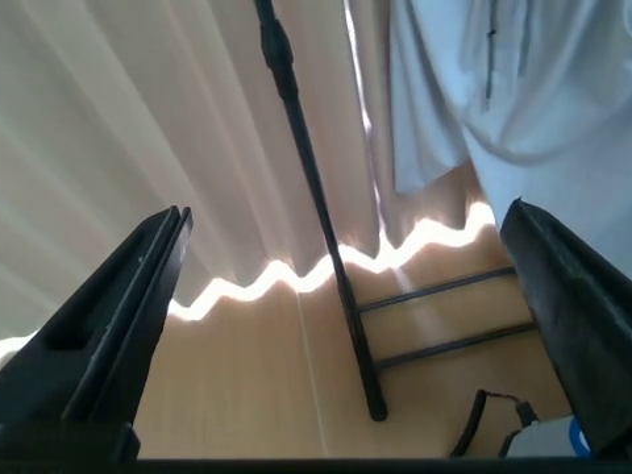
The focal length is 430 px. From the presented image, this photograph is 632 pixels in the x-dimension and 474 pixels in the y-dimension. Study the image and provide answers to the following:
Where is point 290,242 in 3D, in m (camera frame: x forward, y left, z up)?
(0.992, 0.057, -0.013)

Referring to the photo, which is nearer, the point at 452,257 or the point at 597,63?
the point at 597,63

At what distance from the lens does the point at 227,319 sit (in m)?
1.14

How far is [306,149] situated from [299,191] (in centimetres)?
38.6

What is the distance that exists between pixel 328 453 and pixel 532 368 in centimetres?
48.4

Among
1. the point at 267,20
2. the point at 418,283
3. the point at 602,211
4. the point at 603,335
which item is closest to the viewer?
the point at 603,335

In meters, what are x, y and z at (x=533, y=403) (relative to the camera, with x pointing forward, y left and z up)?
(0.894, -0.460, -0.351)

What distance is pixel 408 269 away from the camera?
1.12 m

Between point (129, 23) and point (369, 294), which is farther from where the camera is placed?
point (369, 294)

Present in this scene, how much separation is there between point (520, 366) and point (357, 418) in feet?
1.24

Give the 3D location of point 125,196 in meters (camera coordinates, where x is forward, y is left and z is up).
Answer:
(0.834, 0.370, 0.079)

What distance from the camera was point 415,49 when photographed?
64.1cm

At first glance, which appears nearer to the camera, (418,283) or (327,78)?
(327,78)

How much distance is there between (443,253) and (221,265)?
1.880 feet

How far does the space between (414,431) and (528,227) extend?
0.91 metres

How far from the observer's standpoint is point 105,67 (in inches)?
24.56

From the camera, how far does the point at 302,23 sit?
2.027ft

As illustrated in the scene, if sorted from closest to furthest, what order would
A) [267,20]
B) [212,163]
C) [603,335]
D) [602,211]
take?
[603,335]
[267,20]
[602,211]
[212,163]

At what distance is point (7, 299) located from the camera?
3.435 feet

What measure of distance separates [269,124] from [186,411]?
0.72 meters

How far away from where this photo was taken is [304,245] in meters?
1.02

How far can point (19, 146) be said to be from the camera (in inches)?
27.95

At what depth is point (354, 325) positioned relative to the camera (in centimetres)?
100.7
